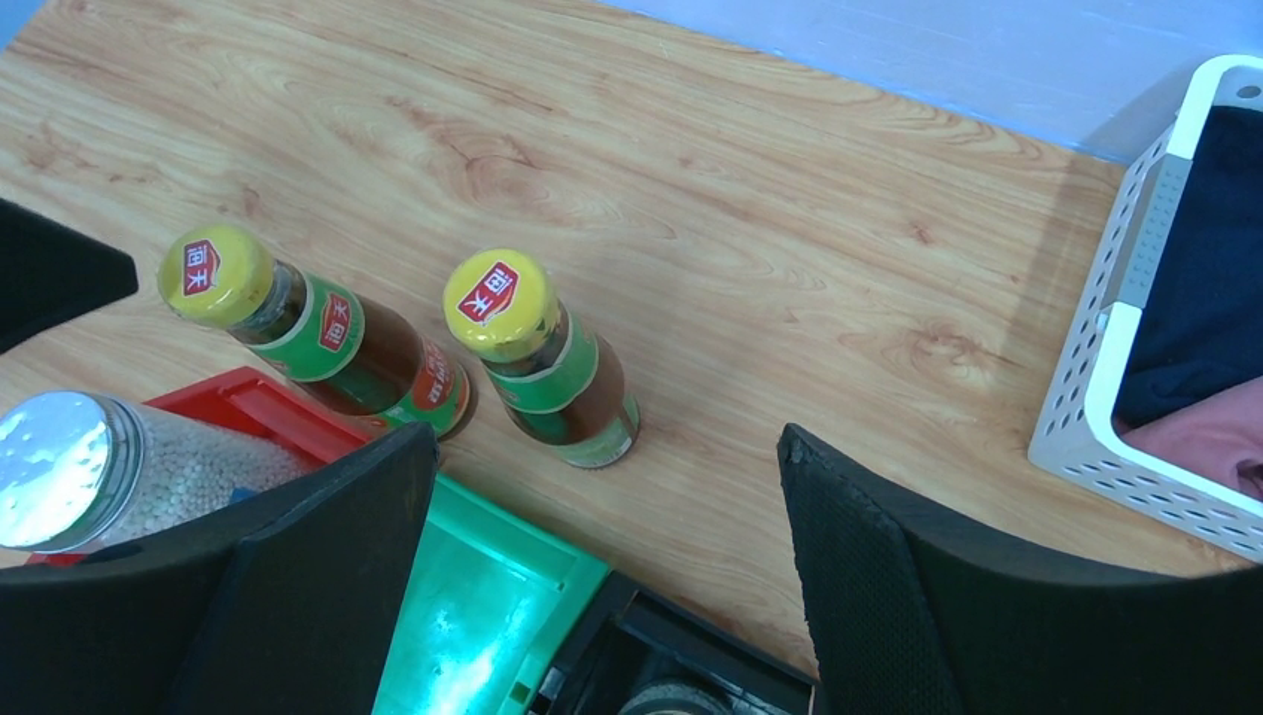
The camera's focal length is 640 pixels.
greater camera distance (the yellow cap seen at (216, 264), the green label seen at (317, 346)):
green label
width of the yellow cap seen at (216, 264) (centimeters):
3.2
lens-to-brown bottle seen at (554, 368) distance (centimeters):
21.4
